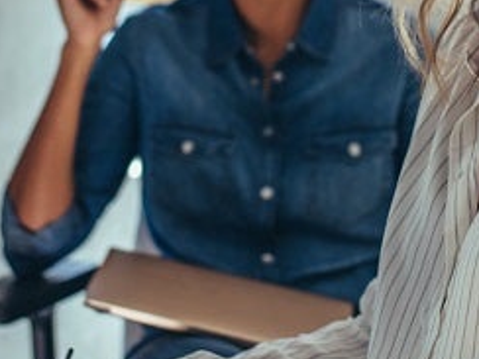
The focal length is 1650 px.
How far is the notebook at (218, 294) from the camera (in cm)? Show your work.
Edges: (104, 257), (349, 316)
Real span ~ 31.2 cm
Span in the image = sqrt((349 - 104)**2 + (316 - 257)**2) = 252 px
Depth = focal length * real span / span in the image = 1650 * 31.2 / 252 = 204.3 cm
